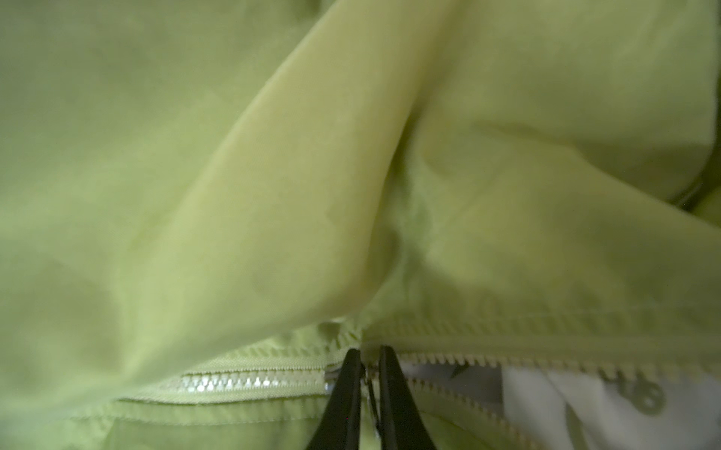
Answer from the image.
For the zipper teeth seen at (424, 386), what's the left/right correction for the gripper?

Right 22 mm.

